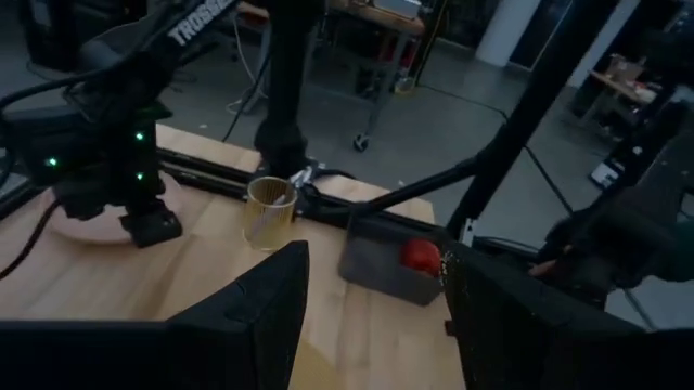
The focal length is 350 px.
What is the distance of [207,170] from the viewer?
0.721 metres

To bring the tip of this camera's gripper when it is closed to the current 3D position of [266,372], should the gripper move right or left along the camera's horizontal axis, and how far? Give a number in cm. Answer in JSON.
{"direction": "left", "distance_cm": 2.6}

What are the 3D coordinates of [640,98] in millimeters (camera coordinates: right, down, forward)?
(3139, -1083, 3746)

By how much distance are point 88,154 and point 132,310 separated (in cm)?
22.0

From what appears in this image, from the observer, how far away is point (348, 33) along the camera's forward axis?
3222 millimetres

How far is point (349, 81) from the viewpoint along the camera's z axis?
3459mm

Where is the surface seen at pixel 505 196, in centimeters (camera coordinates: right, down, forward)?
(126.0, -1.4, 281.7)

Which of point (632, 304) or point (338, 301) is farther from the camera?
point (632, 304)

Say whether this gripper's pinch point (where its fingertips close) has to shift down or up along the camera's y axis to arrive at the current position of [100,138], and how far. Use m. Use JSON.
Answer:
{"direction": "up", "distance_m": 0.083}

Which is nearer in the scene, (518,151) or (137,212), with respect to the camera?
(137,212)

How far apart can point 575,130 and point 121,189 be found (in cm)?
570.9

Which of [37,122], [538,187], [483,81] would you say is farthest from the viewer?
[483,81]

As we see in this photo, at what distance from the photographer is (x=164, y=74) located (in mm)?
367

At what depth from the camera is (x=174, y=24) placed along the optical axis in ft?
1.181

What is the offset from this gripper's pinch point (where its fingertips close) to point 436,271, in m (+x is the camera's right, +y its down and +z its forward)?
(0.138, 0.105, 0.488)

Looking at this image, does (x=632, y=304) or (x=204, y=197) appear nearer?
(x=204, y=197)

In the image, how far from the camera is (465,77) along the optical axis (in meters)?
5.008

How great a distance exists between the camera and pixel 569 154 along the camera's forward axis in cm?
405.3

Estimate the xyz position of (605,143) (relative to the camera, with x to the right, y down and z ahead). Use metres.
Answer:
(3.375, -0.723, 4.577)

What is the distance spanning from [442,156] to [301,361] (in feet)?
9.068

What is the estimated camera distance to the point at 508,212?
2.627 m

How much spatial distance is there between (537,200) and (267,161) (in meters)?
2.833

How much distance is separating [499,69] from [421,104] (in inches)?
98.27

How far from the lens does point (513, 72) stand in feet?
18.753

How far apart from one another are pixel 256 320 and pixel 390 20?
8.030 feet

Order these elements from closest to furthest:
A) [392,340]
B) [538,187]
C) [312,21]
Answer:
[312,21] < [392,340] < [538,187]

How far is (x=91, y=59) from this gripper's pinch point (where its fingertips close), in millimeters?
388
